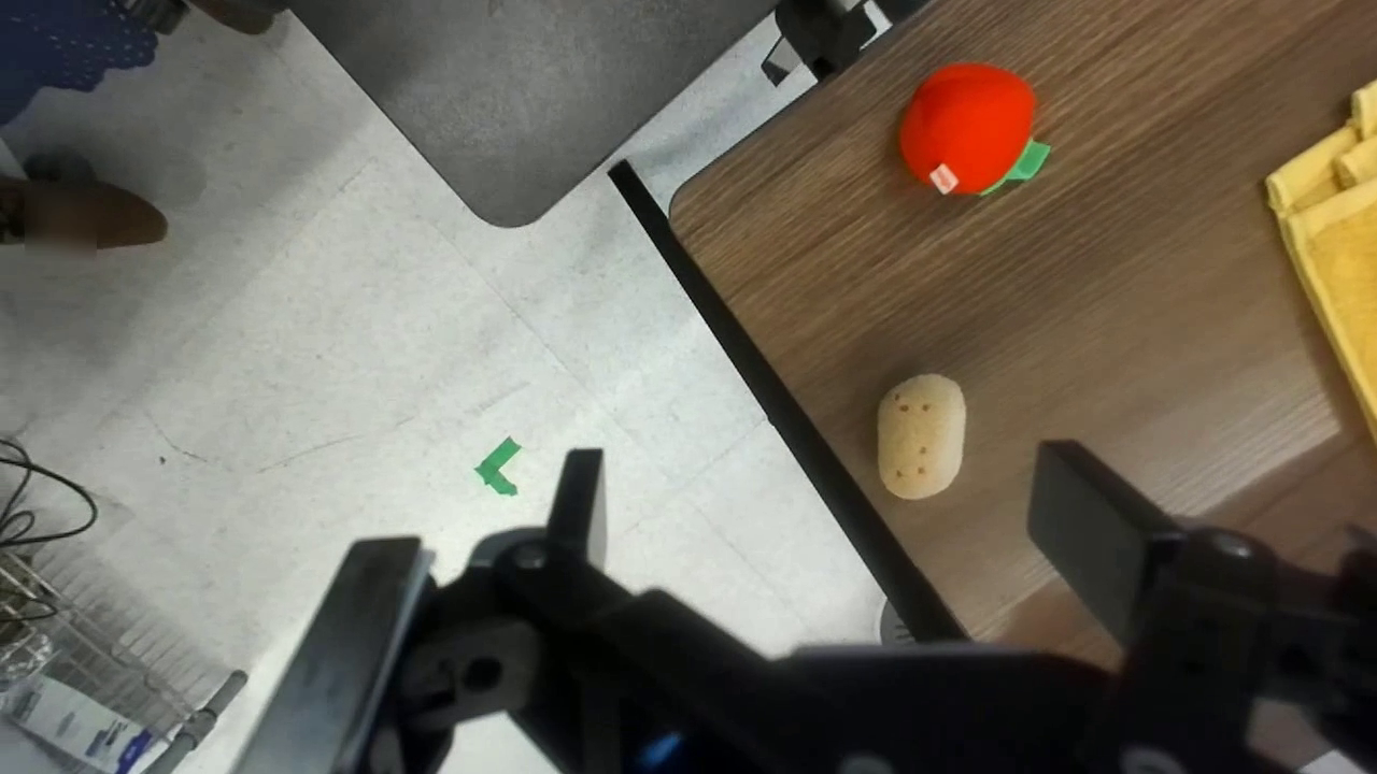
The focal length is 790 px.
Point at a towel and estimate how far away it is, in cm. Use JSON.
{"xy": [1346, 243], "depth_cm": 36.0}
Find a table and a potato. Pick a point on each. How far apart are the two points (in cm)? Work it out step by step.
Table: pixel (1140, 289), depth ~ 37.3 cm
Potato: pixel (922, 435), depth ~ 35.3 cm
Offset across the image ~ 12.8 cm
Depth offset = 37.3 - 35.3 = 2.0 cm
Total distance = sqrt(offset across the image**2 + depth offset**2) = sqrt(12.8**2 + 2.0**2) = 13.0 cm
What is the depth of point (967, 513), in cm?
39.9
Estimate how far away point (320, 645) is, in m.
0.09
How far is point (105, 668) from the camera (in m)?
1.15
